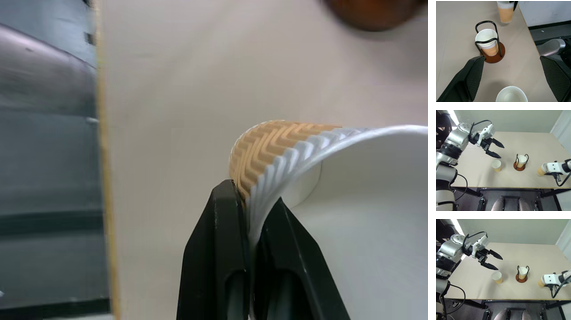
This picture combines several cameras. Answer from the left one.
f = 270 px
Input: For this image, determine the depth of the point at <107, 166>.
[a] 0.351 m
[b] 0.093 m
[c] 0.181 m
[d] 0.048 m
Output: [c] 0.181 m
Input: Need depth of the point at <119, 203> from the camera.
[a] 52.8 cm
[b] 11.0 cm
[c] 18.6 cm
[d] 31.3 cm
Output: [c] 18.6 cm
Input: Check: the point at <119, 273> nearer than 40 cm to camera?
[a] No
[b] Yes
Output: [b] Yes
